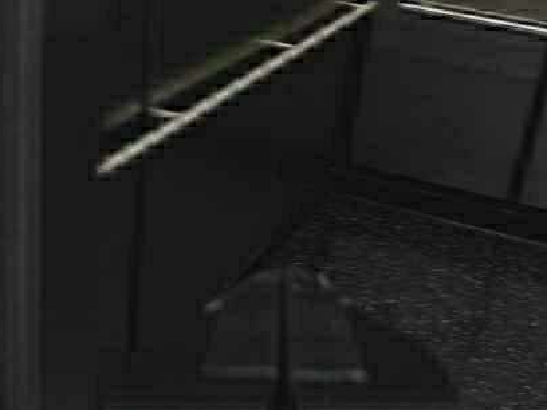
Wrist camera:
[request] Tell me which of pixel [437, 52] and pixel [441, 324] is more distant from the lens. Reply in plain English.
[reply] Depth comparison of pixel [437, 52] and pixel [441, 324]: the farther is pixel [437, 52].
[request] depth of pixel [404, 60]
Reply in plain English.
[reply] The camera is separated from pixel [404, 60] by 2.40 metres.
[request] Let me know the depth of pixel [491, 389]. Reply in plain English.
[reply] The camera's distance to pixel [491, 389] comes out to 1.84 metres.
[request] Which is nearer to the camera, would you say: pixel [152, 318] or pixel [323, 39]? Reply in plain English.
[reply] Comparing pixel [152, 318] with pixel [323, 39], the nearer to the camera is pixel [152, 318].
